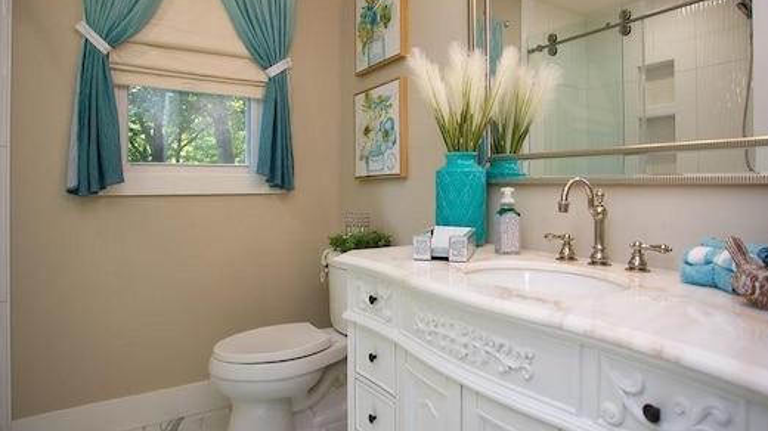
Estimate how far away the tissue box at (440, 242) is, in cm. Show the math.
Edge pixels: (412, 244), (475, 244)
Actual size: about 17.5 cm
Size in pixels = 475 - 412 = 63 px
Focal length: about 440 px
Depth = focal length * actual size / size in pixels = 440 * 17.5 / 63 = 122.2 cm
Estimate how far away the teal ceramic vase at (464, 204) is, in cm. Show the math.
Edge pixels: (476, 153), (476, 242)
Actual size: about 27.9 cm
Size in pixels = 242 - 153 = 89 px
Depth = focal length * actual size / size in pixels = 440 * 27.9 / 89 = 137.9 cm
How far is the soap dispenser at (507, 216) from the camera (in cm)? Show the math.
Edge pixels: (508, 186), (507, 254)
Actual size: about 19.6 cm
Size in pixels = sqrt((508 - 507)^2 + (254 - 186)^2) = 68 px
Depth = focal length * actual size / size in pixels = 440 * 19.6 / 68 = 126.8 cm
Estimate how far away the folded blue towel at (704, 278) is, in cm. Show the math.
Edge pixels: (680, 270), (732, 281)
Actual size: about 10.0 cm
Size in pixels = sqrt((732 - 680)^2 + (281 - 270)^2) = 53 px
Depth = focal length * actual size / size in pixels = 440 * 10.0 / 53 = 83.0 cm
